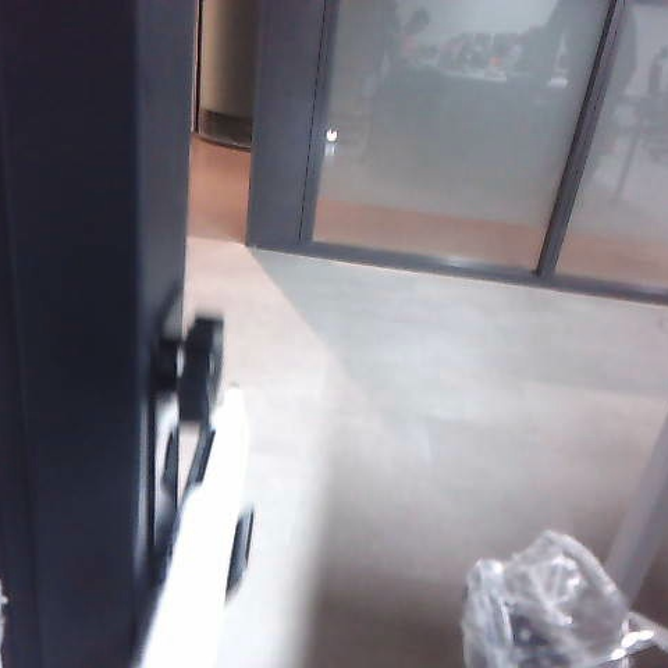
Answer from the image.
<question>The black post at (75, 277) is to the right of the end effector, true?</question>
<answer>no</answer>
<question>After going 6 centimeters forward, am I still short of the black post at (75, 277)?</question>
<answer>no</answer>
